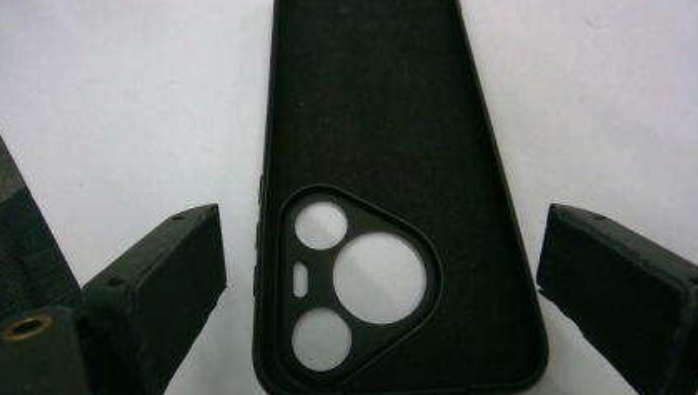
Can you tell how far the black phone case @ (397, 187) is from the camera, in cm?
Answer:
From the lens, the black phone case @ (397, 187) is about 12.6 cm away.
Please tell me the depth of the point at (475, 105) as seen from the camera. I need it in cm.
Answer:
The point at (475, 105) lies at roughly 14.0 cm from the camera.
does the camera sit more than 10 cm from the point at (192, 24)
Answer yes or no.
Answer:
Yes
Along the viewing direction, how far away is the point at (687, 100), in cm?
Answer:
The z-distance from the camera to the point at (687, 100) is 13.8 cm.
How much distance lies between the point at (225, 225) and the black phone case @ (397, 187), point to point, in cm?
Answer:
A straight line from the point at (225, 225) to the black phone case @ (397, 187) would be 6.0 cm long.
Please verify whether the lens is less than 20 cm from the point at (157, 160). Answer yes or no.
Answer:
Yes
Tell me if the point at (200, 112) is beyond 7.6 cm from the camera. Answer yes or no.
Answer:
Yes
